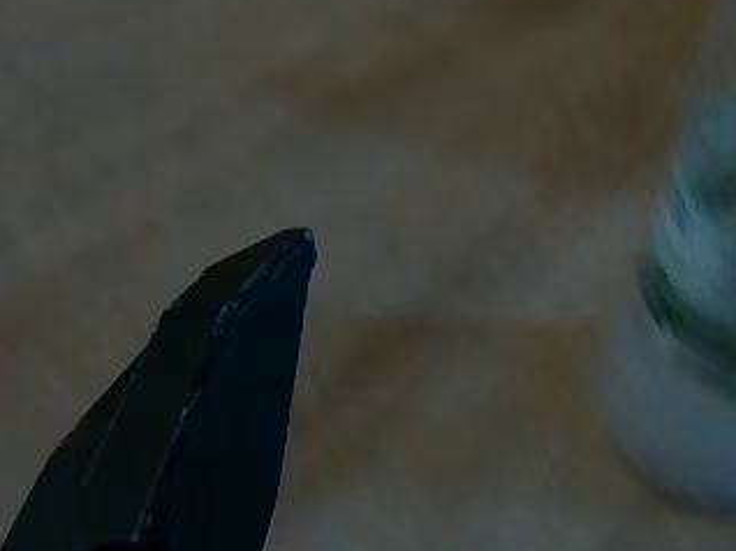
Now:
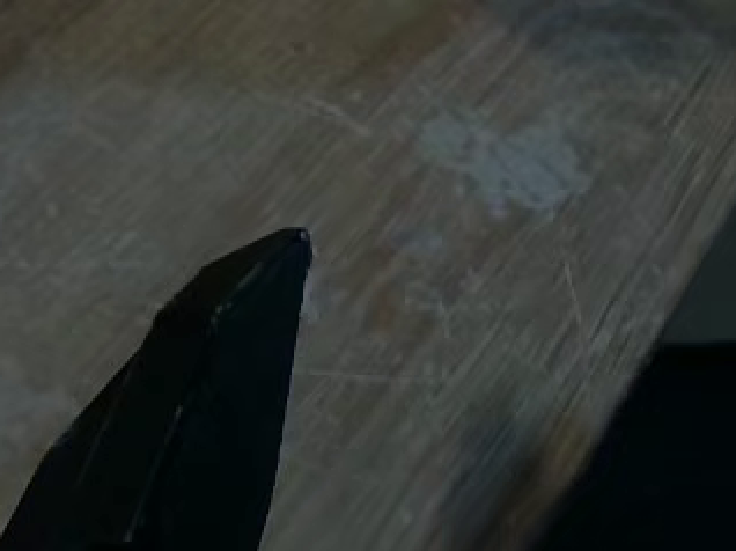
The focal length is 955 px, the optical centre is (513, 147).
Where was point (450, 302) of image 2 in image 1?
out of view
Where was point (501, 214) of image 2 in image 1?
out of view
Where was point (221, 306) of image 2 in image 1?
on the gripper
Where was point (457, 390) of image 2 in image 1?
out of view
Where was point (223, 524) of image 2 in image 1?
on the gripper
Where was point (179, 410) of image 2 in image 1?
on the gripper
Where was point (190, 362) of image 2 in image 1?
on the gripper
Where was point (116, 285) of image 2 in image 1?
out of view
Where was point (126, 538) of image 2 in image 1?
on the gripper
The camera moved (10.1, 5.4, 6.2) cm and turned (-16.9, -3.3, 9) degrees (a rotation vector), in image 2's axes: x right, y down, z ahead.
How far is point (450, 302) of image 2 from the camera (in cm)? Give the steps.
Same point in image 1: out of view, so can't triangulate
Estimated depth ~ 16.9 cm
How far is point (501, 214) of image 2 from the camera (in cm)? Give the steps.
Same point in image 1: out of view, so can't triangulate
Estimated depth ~ 17.8 cm
